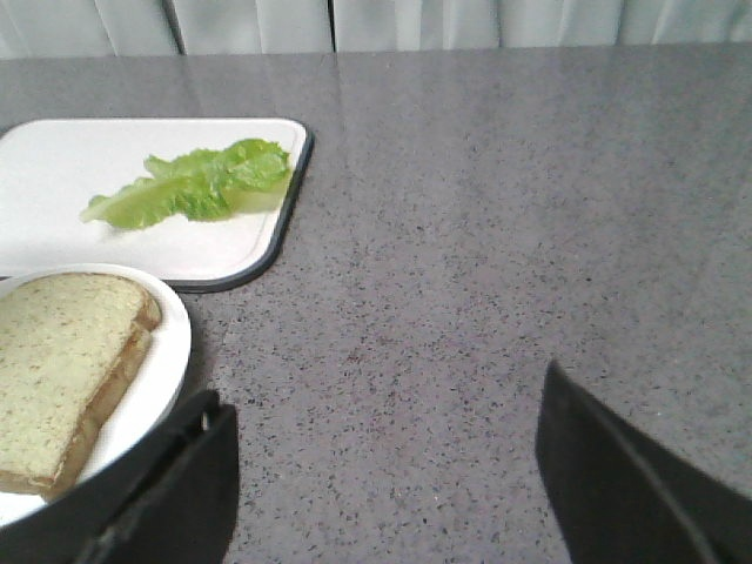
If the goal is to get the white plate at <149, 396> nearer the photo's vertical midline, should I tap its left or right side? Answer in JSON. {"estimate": "left"}
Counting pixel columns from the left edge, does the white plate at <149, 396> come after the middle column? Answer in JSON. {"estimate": "no"}
